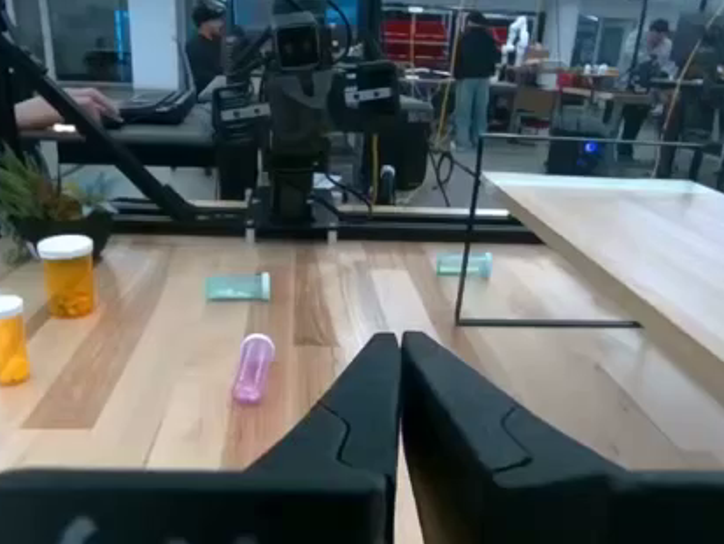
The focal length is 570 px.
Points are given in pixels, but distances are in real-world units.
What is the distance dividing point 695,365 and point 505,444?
0.615 ft

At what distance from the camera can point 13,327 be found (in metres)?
0.39

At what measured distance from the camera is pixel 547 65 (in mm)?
4156

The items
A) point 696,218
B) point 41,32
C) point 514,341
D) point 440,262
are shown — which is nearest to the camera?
point 696,218

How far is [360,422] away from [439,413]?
1.2 centimetres

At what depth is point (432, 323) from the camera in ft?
1.79

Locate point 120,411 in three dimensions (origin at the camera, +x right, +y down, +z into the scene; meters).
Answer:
(-0.167, 0.096, 0.389)

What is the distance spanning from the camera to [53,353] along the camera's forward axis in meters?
0.45

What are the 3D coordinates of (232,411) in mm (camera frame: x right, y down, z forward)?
(-91, 98, 399)

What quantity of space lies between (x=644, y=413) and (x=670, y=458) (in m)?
0.05

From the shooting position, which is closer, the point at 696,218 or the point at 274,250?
the point at 696,218

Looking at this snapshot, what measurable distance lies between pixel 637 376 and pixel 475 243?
336 millimetres

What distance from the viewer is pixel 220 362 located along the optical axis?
45.7 cm

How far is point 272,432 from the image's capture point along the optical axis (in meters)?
0.38

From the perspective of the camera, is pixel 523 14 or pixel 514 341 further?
pixel 523 14

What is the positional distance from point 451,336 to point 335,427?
469 millimetres

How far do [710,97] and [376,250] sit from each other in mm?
4566

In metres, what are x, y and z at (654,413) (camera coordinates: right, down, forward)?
(0.220, 0.106, 0.436)

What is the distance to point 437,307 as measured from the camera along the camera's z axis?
22.92 inches

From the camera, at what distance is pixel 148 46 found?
148.57 inches

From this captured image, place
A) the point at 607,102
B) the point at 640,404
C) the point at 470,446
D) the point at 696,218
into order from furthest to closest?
1. the point at 607,102
2. the point at 640,404
3. the point at 696,218
4. the point at 470,446

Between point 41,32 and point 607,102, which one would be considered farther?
point 607,102

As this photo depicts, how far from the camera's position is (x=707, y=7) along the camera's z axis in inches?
164.28
